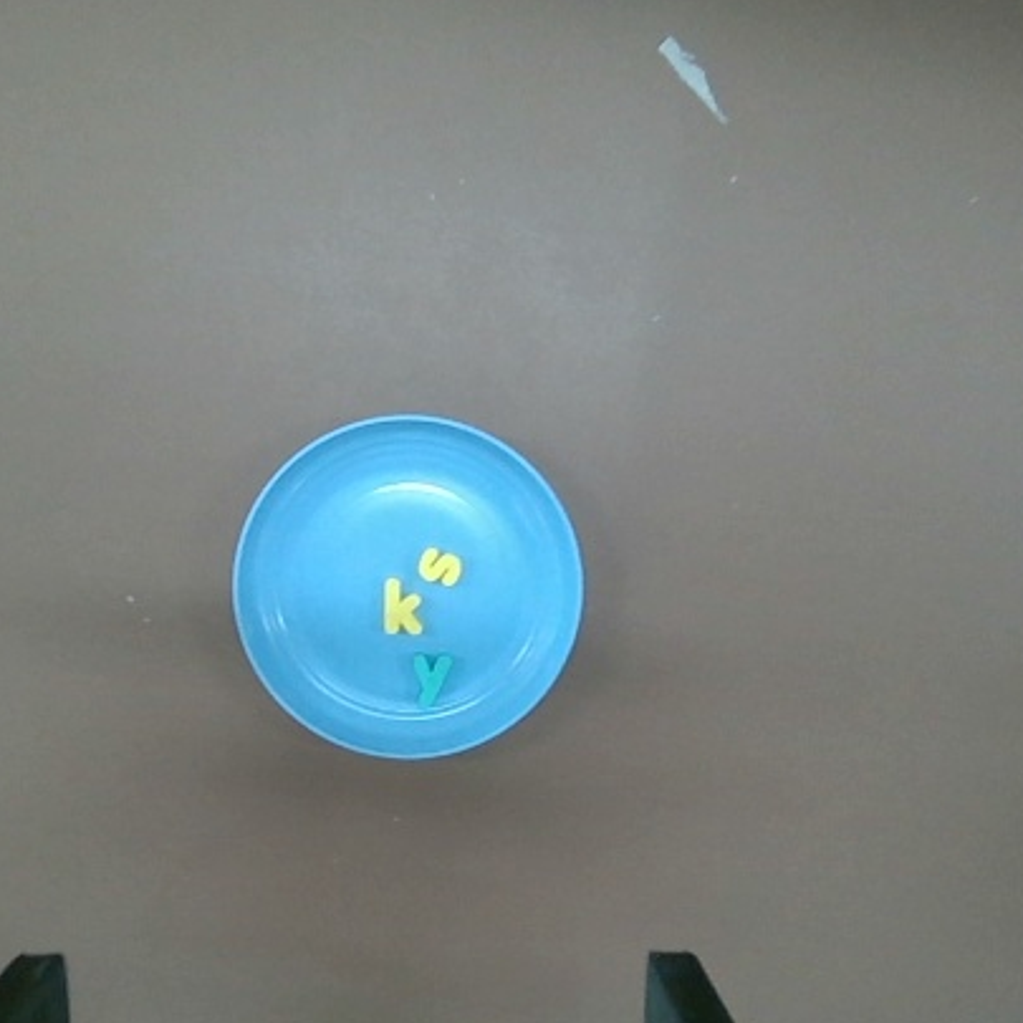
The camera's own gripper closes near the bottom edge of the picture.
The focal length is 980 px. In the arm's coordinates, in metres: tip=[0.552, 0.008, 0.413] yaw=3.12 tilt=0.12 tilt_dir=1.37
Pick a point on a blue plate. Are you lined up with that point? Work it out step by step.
Blue plate: pixel (405, 556)
Where the gripper would land: (419, 563)
Offset right in the picture: about -0.009 m
Offset up in the picture: about 0.004 m
Picture right, in the arm's axes = (cos(yaw), sin(yaw)) = (cos(3.12), sin(3.12)) = (-1.000, 0.022)
Picture up, in the arm's axes = (-sin(yaw), cos(yaw)) = (-0.022, -1.000)
Move = offset right * picture right + offset up * picture up = -0.009 * (-1.000, 0.022) + 0.004 * (-0.022, -1.000) = (0.009, -0.004) m
New position = tip + move = (0.552, 0.008) + (0.009, -0.004) = (0.561, 0.004) m
Distance to move = sqrt(0.009^2 + (-0.004)^2) = 0.010 m
Lined up (within 0.02 m)? 0.010 < 0.02, so yes
